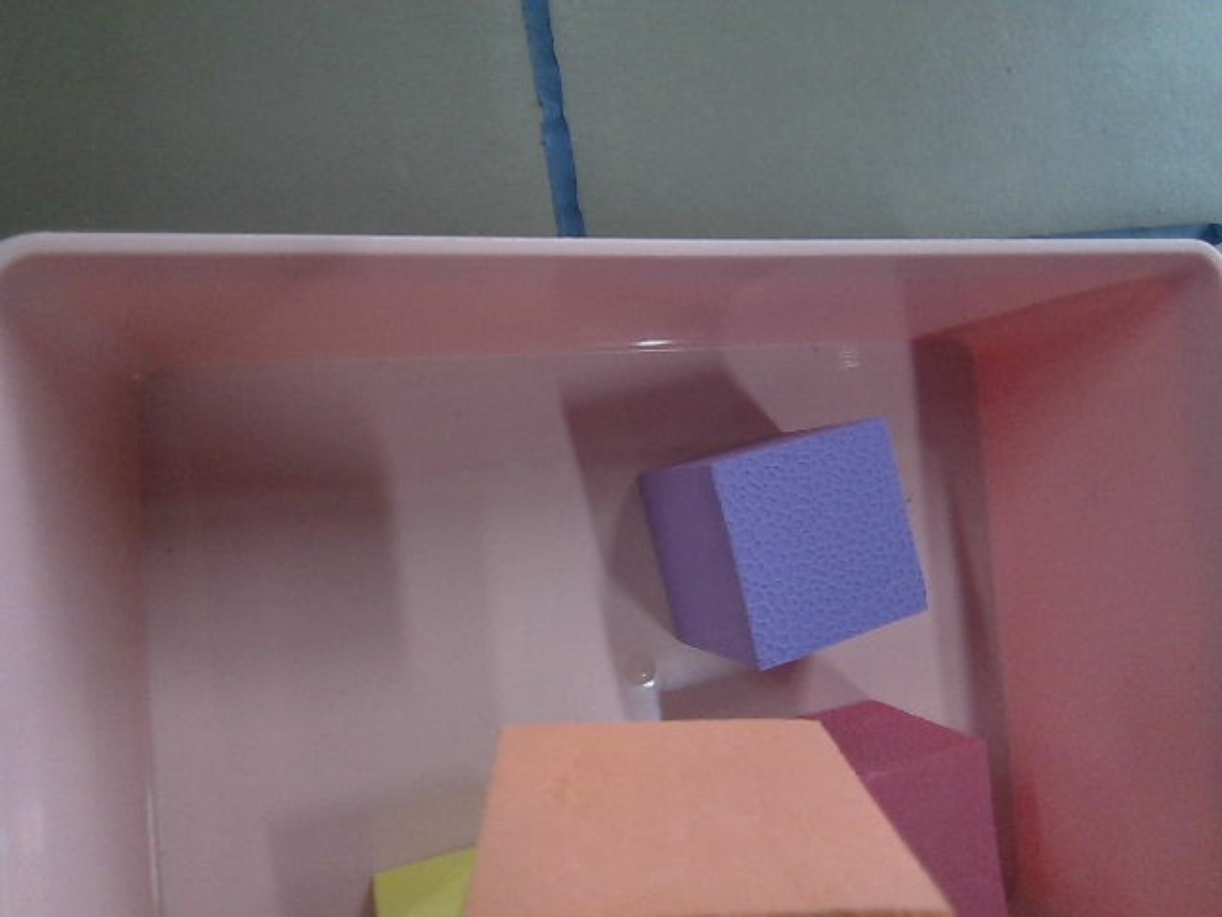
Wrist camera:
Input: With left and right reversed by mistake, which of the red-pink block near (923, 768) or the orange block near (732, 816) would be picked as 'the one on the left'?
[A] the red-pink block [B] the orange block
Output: A
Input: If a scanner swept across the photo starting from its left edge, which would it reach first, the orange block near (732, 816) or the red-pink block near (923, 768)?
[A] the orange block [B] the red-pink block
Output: A
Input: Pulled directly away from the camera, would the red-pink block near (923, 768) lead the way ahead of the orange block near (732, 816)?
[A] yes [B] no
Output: A
